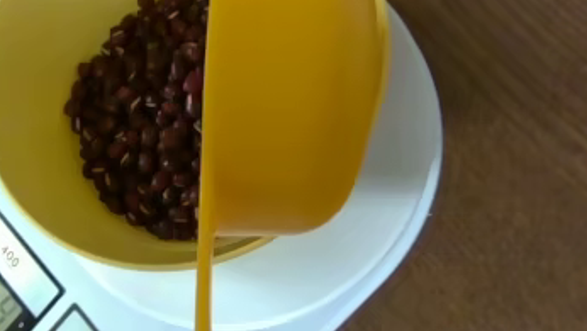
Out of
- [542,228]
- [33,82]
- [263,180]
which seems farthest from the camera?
[542,228]

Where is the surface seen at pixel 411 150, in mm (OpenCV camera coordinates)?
(38, -5, 188)

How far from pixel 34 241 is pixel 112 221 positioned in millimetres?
63

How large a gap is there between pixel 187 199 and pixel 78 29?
0.238 feet

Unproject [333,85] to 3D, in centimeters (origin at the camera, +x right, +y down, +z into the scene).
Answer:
(0.7, -1.5, 10.5)

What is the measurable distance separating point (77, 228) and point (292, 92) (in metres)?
0.086

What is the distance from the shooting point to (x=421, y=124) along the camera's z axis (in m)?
0.190

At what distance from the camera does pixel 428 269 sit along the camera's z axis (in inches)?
8.44

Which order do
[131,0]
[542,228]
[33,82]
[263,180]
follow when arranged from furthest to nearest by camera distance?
[542,228] → [131,0] → [33,82] → [263,180]

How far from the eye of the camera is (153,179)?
0.570 feet

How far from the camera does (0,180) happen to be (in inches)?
5.82

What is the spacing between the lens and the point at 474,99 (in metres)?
0.229

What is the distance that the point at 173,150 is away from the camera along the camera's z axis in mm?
174

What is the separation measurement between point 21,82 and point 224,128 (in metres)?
0.102

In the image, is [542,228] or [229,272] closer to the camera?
[229,272]

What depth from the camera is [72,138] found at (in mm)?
182

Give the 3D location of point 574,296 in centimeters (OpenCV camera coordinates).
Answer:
(9.9, 4.7, 20.9)

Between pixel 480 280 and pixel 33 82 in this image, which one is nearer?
pixel 33 82

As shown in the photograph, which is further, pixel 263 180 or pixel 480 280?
pixel 480 280

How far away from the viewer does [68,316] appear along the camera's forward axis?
0.652 ft

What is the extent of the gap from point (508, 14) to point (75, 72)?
0.560 ft

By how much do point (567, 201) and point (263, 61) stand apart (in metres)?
0.159

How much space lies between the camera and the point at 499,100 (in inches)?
8.97
